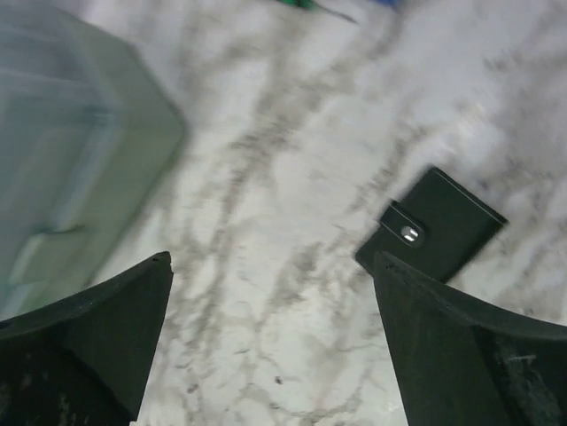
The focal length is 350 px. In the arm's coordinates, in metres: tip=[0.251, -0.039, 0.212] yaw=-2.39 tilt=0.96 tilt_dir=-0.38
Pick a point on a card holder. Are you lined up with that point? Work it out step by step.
Card holder: pixel (438, 228)
Spot straight below the gripper: (386, 231)
Offset right in the picture ≈ 0.041 m
Offset up in the picture ≈ 0.003 m
Picture right, in the arm's axes = (cos(yaw), sin(yaw)) = (cos(-2.39), sin(-2.39)) = (-0.731, -0.683)
Picture up, in the arm's axes = (-sin(yaw), cos(yaw)) = (0.683, -0.731)
Move = offset right × picture right + offset up × picture up = 0.041 × (-0.731, -0.683) + 0.003 × (0.683, -0.731) = (-0.028, -0.030) m
New position = tip + move = (0.251, -0.039) + (-0.028, -0.030) = (0.223, -0.069) m
Length of the move = √((-0.028)² + (-0.030)²) = 0.041 m
Lined up (within 0.02 m)? 0.041 ≥ 0.02, so no
